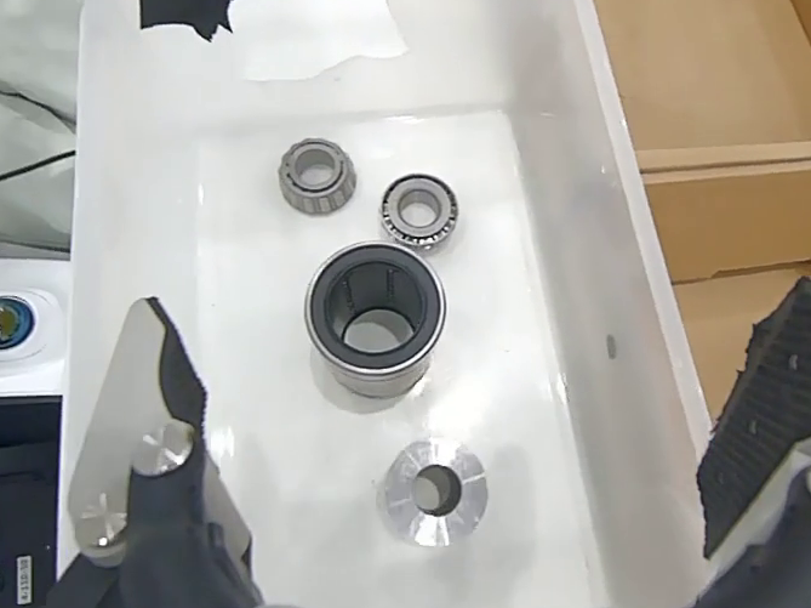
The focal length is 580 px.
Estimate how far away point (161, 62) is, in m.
0.249
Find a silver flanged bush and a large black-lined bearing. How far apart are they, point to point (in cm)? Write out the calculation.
Silver flanged bush: pixel (432, 490), depth ~ 21.5 cm
Large black-lined bearing: pixel (373, 301), depth ~ 24.0 cm
Gap across the image ~ 7.4 cm
Depth gap = 24.0 - 21.5 = 2.5 cm
Total distance = sqrt(gap across the image**2 + depth gap**2) = sqrt(7.4**2 + 2.5**2) = 7.8 cm
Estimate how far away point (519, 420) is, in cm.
27.1
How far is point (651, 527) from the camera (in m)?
0.217
